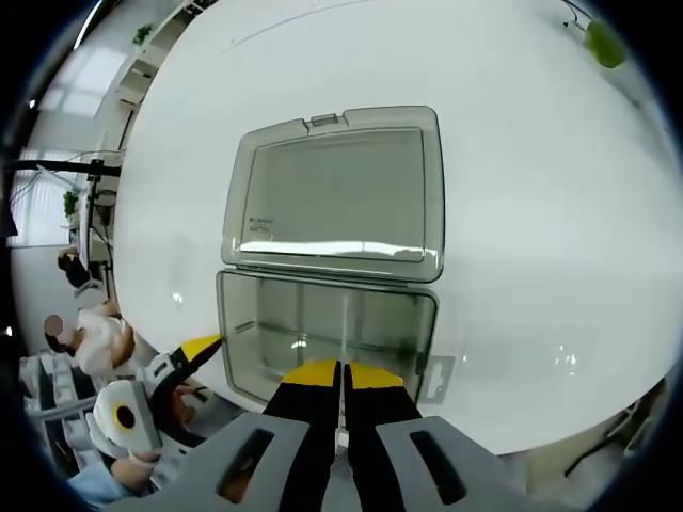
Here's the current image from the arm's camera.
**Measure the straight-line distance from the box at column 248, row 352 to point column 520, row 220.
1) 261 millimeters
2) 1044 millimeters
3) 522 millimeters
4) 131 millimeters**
1)

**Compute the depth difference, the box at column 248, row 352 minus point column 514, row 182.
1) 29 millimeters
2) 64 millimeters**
2)

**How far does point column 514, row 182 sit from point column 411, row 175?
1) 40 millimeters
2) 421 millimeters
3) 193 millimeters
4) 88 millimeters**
4)

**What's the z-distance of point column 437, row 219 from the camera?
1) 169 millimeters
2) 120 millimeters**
2)

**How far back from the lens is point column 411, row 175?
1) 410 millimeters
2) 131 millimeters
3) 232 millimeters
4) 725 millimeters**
2)

